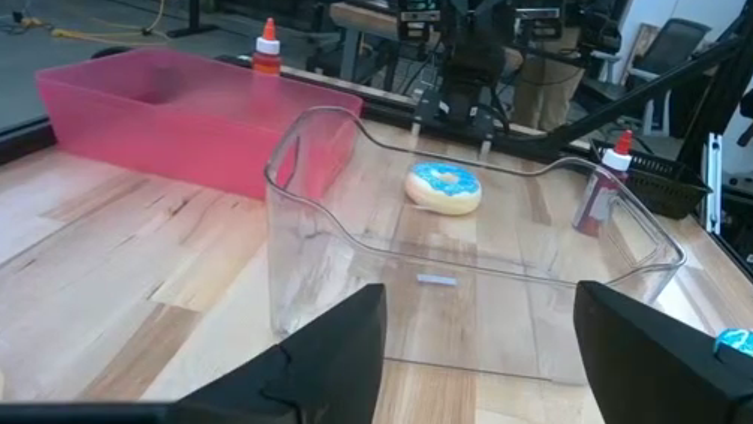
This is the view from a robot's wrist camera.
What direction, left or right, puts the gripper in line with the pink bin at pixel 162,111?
left
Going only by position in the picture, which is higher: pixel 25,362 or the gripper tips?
the gripper tips
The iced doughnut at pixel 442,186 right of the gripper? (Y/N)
N
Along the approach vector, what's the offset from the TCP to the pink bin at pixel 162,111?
approx. 12.5 in
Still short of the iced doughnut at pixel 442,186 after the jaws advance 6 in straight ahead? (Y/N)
Y
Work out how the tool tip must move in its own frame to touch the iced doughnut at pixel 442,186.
left by 0.5 in / down by 3.4 in / forward by 15.4 in
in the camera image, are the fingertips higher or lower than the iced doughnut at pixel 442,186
lower
